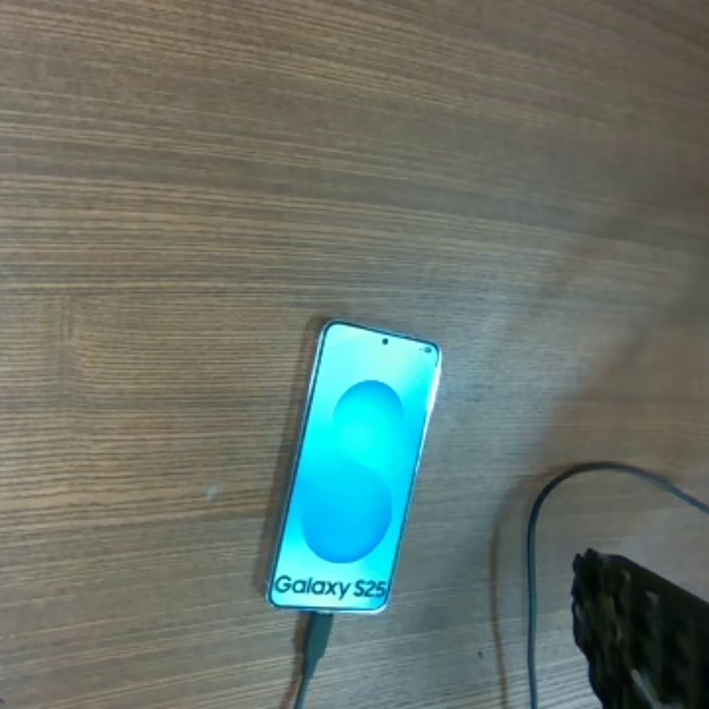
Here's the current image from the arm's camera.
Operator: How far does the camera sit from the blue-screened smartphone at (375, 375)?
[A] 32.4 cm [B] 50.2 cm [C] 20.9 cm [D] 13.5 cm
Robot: [A]
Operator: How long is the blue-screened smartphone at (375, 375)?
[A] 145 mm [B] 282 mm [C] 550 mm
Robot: [A]
